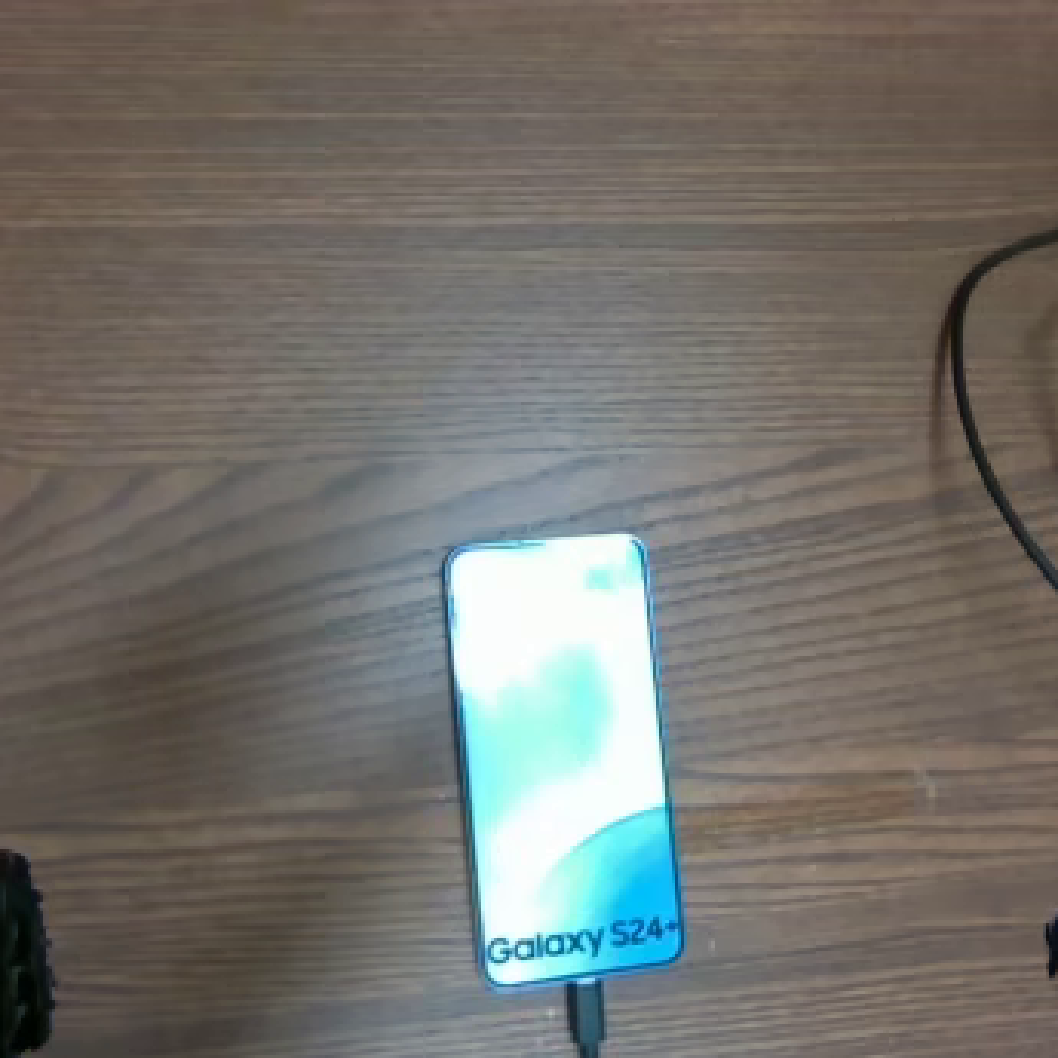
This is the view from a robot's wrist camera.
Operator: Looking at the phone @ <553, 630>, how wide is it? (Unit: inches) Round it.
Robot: 3 inches
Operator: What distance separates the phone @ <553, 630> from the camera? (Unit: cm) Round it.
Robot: 37 centimetres
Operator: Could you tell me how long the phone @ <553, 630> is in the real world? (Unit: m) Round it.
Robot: 0.16 metres
